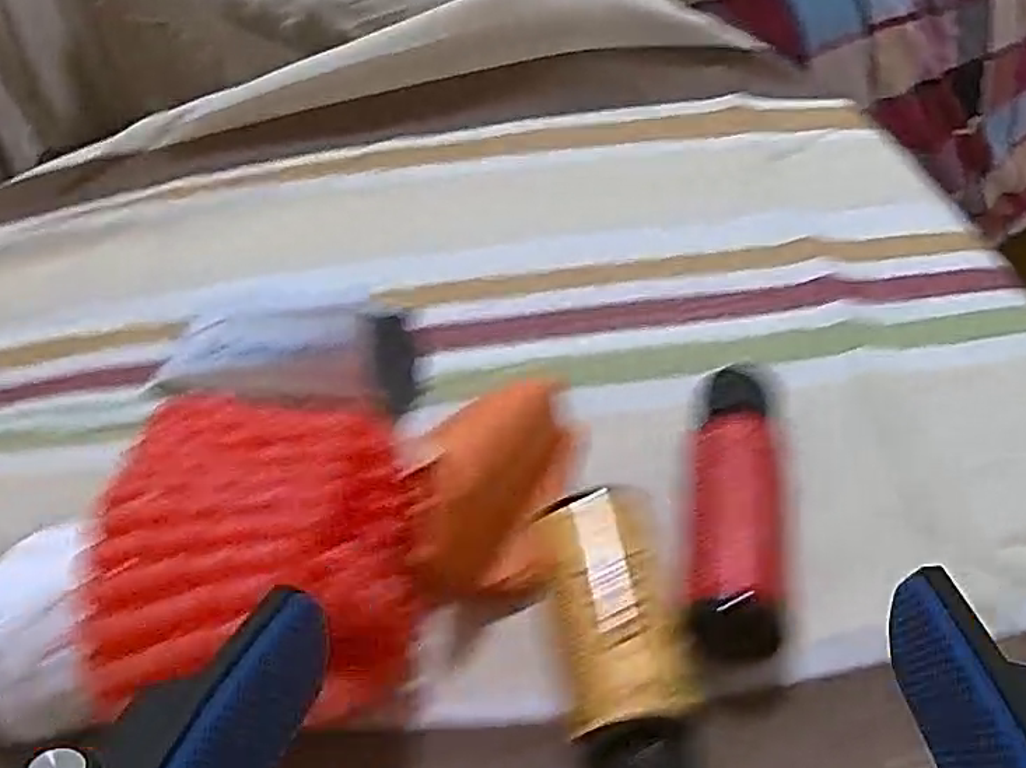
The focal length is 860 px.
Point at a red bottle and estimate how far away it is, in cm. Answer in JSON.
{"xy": [736, 528], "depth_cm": 16.9}
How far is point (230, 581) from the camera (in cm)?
12.9
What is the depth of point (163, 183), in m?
0.326
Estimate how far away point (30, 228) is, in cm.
31.5
